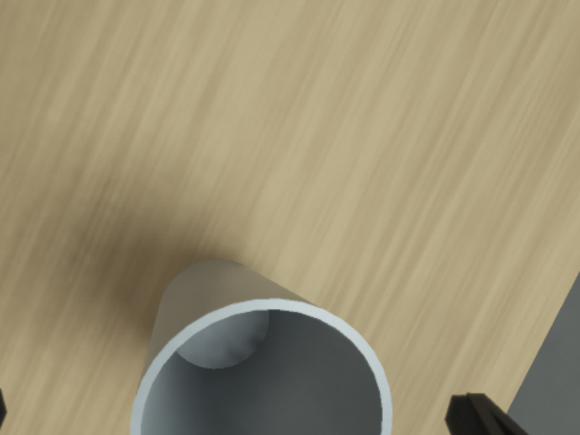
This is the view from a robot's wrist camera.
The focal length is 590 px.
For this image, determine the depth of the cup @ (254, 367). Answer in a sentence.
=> The camera is separated from the cup @ (254, 367) by 265 mm.
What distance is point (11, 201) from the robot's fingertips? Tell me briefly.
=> Straight-line range from the fingertips to point (11, 201): 190 mm.
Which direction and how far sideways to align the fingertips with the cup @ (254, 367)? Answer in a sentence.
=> Taken left-right from the claw, the cup @ (254, 367) is located 13 mm right.
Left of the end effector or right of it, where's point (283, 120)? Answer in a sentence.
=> The lateral correction needed for point (283, 120) is to the right.
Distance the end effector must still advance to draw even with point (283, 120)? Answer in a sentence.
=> The gripper's remaining advance to be level with point (283, 120) is 188 mm.
